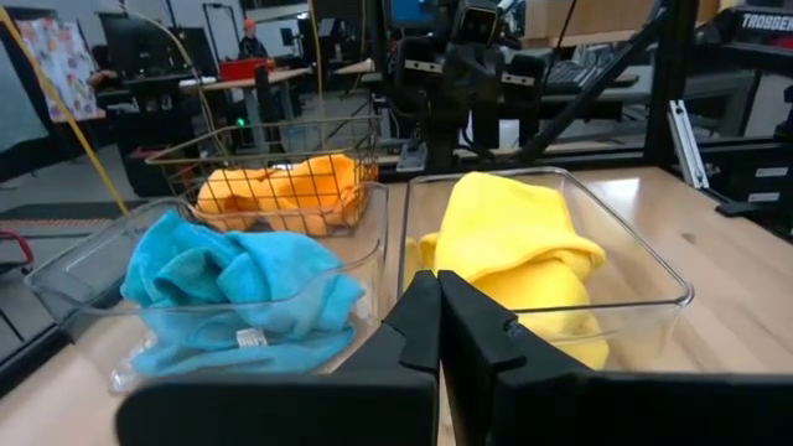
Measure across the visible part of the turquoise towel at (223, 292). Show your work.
Real span ≈ 21.4 cm
Edge pixels: (123, 295), (362, 289)
Apparent span = √((362 − 123)² + (295 − 289)²) = 239 px
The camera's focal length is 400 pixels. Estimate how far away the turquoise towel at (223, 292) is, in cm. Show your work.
Depth = focal length × real span / apparent span = 400 × 21.4 / 239 = 35.8 cm
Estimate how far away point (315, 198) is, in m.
0.546
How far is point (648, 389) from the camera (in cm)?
3.4
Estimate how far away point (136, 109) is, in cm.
381.1
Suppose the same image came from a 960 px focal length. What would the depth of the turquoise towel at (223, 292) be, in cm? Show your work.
Depth = focal length × real span / apparent span = 960 × 21.4 / 239 = 86.0 cm
